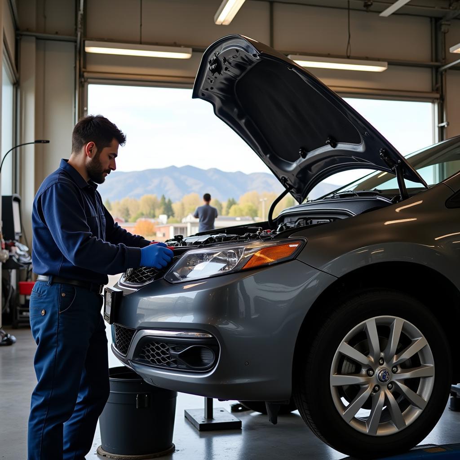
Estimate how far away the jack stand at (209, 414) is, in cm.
280.3
